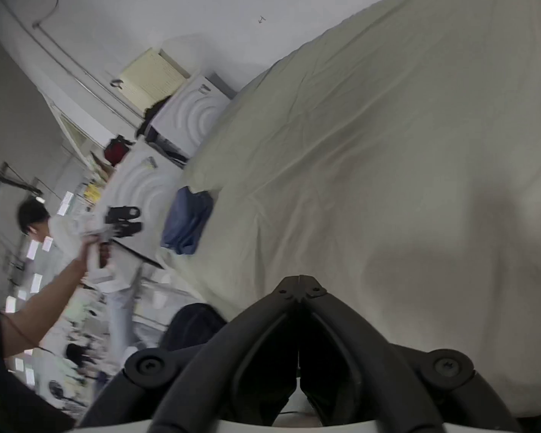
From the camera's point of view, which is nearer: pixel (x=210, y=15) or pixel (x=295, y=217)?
pixel (x=295, y=217)

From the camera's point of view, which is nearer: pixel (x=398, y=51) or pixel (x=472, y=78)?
pixel (x=472, y=78)

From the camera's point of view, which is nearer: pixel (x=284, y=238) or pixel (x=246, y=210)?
pixel (x=284, y=238)

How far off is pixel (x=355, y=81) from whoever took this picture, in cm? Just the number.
30.6

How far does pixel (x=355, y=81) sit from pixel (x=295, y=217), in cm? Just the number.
26.6

